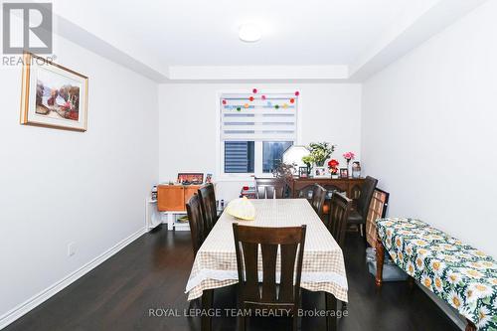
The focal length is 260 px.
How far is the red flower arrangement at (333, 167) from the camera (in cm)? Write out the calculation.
Edges: (333, 158), (333, 174)
Physical span ~ 25.1 cm
Span in pixels = 174 - 158 = 16 px
Depth = focal length * physical span / span in pixels = 260 * 25.1 / 16 = 407.9 cm
